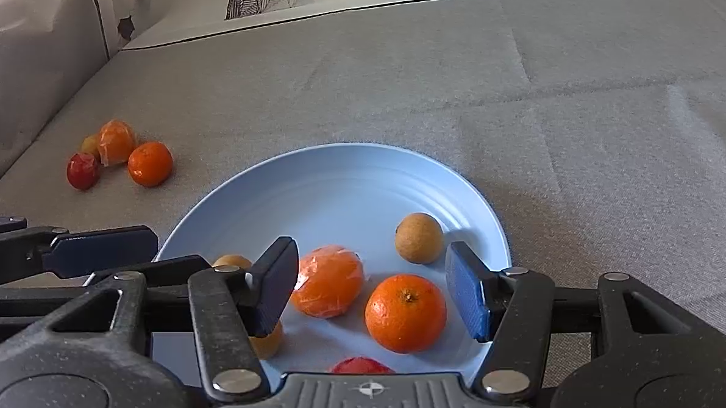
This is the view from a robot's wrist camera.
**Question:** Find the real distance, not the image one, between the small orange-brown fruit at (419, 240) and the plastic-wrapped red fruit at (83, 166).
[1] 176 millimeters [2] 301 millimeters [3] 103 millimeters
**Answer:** 2

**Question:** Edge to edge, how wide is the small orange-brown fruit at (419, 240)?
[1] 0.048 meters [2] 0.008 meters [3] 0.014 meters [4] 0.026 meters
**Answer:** 4

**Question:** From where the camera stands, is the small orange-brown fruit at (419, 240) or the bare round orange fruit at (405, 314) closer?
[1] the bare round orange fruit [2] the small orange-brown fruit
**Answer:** 1

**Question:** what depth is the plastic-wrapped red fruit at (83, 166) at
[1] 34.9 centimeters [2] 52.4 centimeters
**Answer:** 1

